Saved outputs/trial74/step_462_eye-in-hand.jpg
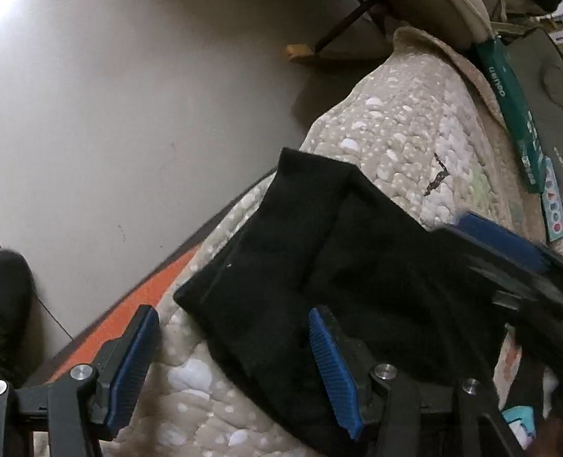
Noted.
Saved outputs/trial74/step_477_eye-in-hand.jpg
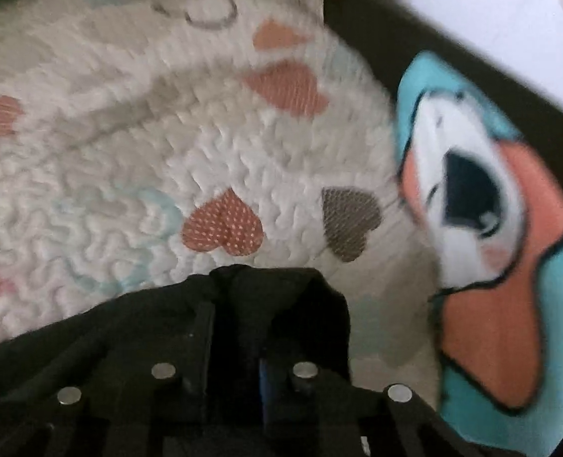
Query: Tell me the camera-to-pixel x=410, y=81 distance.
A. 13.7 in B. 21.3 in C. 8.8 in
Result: A
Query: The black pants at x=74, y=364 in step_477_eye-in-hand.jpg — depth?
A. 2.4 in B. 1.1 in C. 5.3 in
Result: C
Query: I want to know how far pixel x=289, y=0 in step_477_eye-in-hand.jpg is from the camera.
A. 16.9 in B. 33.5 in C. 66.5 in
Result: A
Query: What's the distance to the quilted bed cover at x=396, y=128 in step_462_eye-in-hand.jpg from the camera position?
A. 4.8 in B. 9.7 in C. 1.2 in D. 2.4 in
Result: B
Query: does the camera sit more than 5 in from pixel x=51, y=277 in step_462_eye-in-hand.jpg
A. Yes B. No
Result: A
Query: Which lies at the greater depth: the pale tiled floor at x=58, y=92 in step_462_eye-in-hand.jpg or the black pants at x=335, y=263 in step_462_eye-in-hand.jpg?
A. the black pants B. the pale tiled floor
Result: B
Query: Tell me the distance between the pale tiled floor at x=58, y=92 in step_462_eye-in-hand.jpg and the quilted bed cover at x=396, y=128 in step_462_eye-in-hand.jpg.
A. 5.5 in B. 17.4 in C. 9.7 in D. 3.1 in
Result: B
